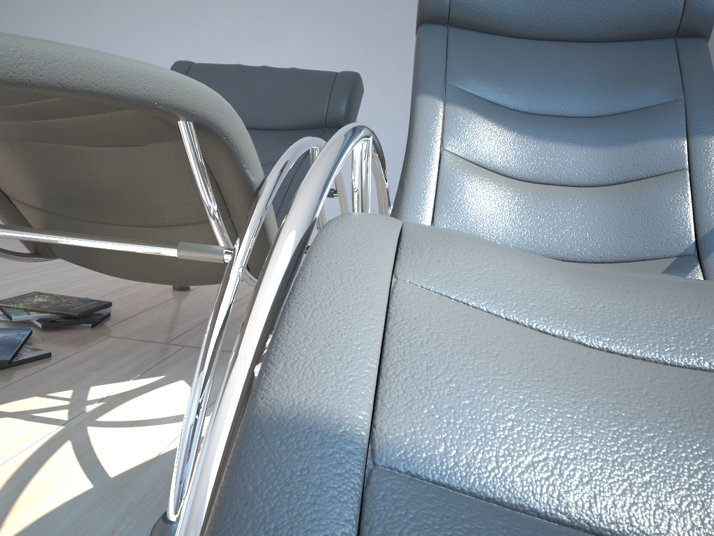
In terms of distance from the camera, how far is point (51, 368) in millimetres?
1659

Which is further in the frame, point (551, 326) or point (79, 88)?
point (79, 88)

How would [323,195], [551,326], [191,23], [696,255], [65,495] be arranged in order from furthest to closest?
[191,23] → [696,255] → [65,495] → [323,195] → [551,326]

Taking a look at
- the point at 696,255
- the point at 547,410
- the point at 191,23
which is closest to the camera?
the point at 547,410

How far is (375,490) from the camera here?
308mm

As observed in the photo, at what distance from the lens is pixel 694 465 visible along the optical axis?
0.35 meters

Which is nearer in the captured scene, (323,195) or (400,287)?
(400,287)

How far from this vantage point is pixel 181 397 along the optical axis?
60.5 inches

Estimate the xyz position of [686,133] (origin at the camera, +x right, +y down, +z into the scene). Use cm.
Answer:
(71, -29, 134)

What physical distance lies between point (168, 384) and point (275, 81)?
1227 mm

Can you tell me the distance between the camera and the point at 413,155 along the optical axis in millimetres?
1350

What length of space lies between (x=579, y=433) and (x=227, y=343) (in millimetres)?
1752

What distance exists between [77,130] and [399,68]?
321cm

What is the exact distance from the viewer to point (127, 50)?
4.20 metres

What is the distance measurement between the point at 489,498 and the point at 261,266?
1225mm

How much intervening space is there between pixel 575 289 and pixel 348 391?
0.25m

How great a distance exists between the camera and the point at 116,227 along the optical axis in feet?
4.63

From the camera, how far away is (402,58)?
3.94 m

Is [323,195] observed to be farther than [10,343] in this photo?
No

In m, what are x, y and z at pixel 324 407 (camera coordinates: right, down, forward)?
(-0.02, 0.08, 0.34)

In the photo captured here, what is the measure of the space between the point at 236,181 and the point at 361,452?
3.18ft

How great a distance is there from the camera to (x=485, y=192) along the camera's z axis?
132 cm

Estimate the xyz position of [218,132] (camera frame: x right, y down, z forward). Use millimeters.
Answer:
(-235, -231, 1052)
